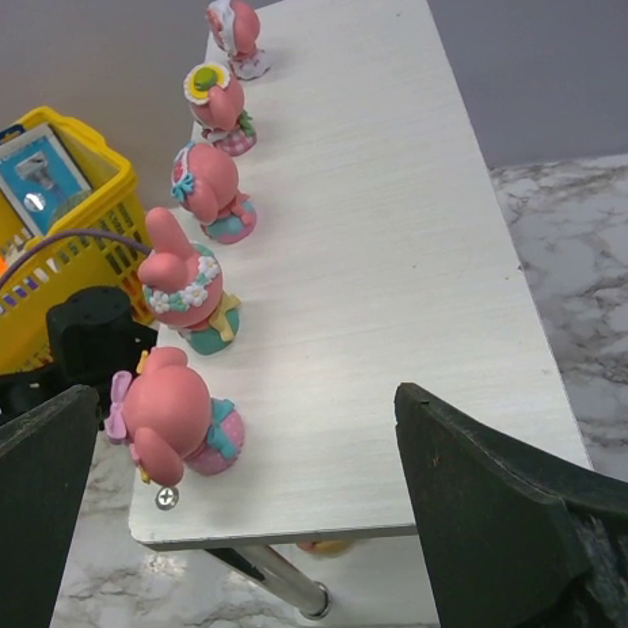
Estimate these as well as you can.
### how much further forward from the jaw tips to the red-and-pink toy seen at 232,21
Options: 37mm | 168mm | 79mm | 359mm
359mm

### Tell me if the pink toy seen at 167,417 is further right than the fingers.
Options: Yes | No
No

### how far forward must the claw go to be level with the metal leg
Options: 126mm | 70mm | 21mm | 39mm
21mm

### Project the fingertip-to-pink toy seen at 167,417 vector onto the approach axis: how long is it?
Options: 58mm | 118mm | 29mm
29mm

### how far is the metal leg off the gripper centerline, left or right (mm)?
5mm to the right

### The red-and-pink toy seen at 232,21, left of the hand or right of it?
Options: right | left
left

